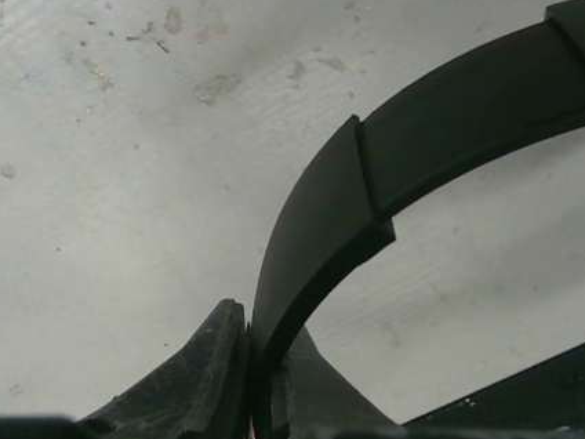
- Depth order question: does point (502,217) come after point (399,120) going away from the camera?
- Yes
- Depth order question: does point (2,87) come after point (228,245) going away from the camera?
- No
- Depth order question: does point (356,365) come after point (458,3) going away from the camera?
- Yes
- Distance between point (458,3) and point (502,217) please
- Around 10.7 centimeters
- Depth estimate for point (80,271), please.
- Around 29.0 centimeters
